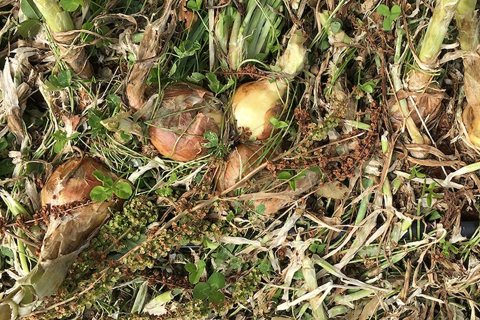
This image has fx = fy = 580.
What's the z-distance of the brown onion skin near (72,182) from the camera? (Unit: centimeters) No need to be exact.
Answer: About 61 centimeters
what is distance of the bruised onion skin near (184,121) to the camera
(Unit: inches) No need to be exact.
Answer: About 24 inches
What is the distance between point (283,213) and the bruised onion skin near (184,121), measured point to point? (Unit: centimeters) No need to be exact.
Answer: About 15 centimeters
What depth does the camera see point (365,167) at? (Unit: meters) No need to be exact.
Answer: About 0.64 meters
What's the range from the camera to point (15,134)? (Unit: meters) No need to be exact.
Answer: About 0.64 meters
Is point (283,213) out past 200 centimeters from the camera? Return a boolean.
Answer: False
